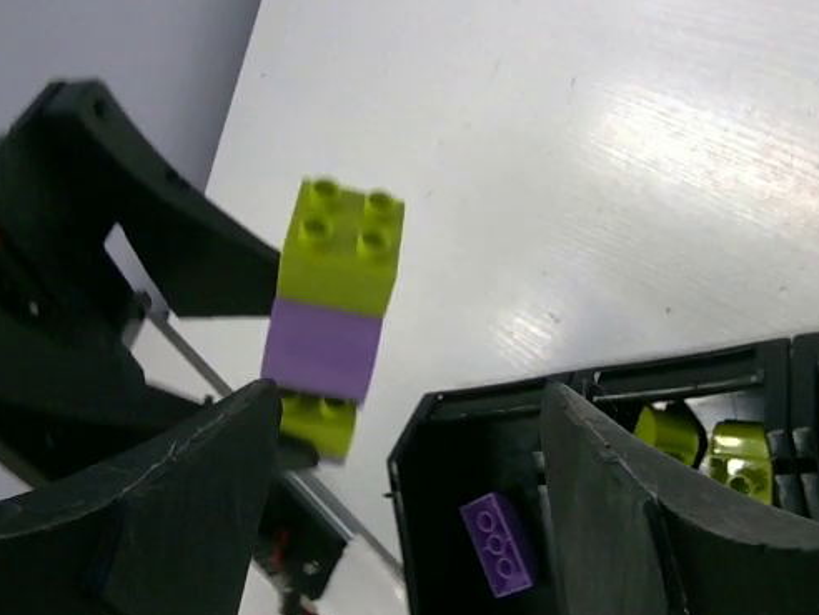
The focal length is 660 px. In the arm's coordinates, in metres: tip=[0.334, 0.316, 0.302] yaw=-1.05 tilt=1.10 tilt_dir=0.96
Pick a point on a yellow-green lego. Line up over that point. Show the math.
Yellow-green lego: at (342, 244)
Where the gripper would land: (726, 372)
Offset right in the image ≈ -0.033 m
Offset up in the image ≈ 0.039 m
Image right, in the arm's axes = (cos(yaw), sin(yaw)) = (cos(-1.05), sin(-1.05)) = (0.498, -0.867)
Image up, in the arm's axes = (-sin(yaw), cos(yaw)) = (0.867, 0.498)
Move = offset right × image right + offset up × image up = -0.033 × (0.498, -0.867) + 0.039 × (0.867, 0.498) = (0.017, 0.048) m
New position = tip + move = (0.334, 0.316) + (0.017, 0.048) = (0.351, 0.364) m
Length of the move = √(0.017² + 0.048²) = 0.051 m
Lined up before moving (within 0.02 m)? 0.051 ≥ 0.02, so no
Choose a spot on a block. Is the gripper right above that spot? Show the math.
Block: at (505, 552)
Where the gripper would land: (726, 372)
Offset right in the image ≈ -0.150 m
Offset up in the image ≈ -0.124 m
Image right, in the arm's axes = (cos(yaw), sin(yaw)) = (cos(-1.05), sin(-1.05)) = (0.498, -0.867)
Image up, in the arm's axes = (-sin(yaw), cos(yaw)) = (0.867, 0.498)
Move = offset right × image right + offset up × image up = -0.150 × (0.498, -0.867) + (-0.124) × (0.867, 0.498) = (-0.182, 0.068) m
New position = tip + move = (0.334, 0.316) + (-0.182, 0.068) = (0.152, 0.384) m
Length of the move = √((-0.182)² + 0.068²) = 0.194 m
Lined up (within 0.02 m)? 0.194 ≥ 0.02, so no
